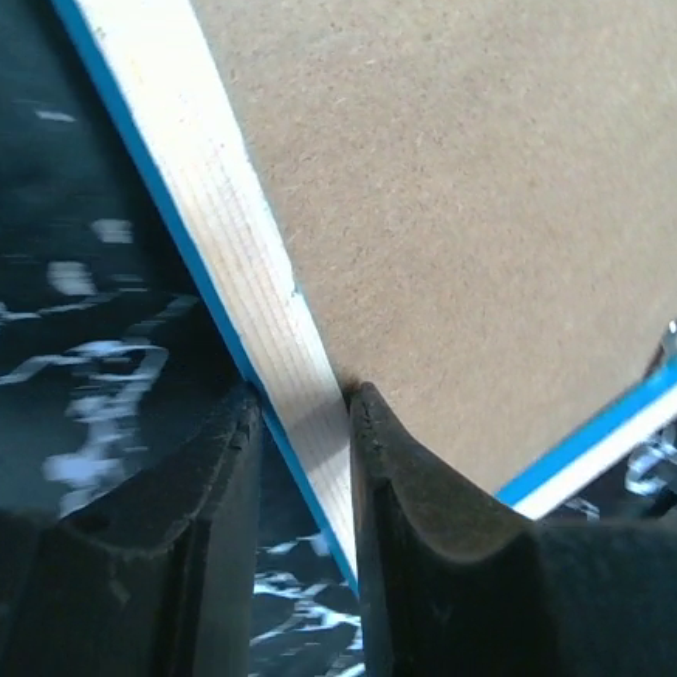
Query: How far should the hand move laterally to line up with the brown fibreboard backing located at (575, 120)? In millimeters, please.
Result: Just about 62 millimeters right.
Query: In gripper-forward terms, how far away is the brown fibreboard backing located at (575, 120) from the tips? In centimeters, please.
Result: Still 4.9 centimeters.
